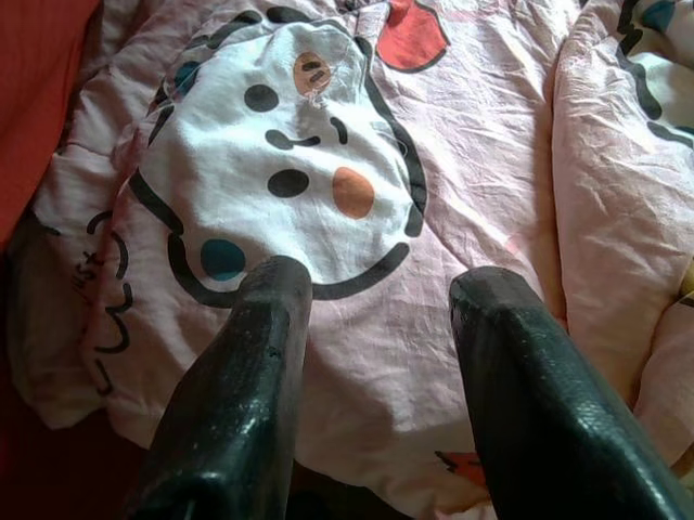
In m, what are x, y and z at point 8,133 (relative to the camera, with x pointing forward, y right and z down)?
(0.227, -0.177, -0.066)

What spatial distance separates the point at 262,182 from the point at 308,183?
1.07 inches

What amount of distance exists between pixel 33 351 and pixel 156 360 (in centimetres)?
12.3

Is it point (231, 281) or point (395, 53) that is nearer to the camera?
point (231, 281)

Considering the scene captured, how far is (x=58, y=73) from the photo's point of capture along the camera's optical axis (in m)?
0.265

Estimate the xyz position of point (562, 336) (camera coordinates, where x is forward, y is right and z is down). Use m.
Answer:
(0.066, 0.033, 0.012)

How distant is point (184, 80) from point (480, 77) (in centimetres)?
21.1

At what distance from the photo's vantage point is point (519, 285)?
8.7 cm

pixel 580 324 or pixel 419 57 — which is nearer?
pixel 580 324

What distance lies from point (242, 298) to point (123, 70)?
30.0 cm

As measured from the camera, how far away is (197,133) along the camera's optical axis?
0.840 feet

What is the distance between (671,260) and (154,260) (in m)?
0.285

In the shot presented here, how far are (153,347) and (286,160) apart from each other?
13.9 centimetres

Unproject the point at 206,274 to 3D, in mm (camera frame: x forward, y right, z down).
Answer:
(255, -83, 9)

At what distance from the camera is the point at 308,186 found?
0.873 ft

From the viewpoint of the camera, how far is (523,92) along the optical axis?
1.074 ft

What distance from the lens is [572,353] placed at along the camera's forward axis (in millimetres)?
62

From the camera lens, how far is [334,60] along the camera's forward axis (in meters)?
0.291

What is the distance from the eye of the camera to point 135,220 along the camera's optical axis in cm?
26.1

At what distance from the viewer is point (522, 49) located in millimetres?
338
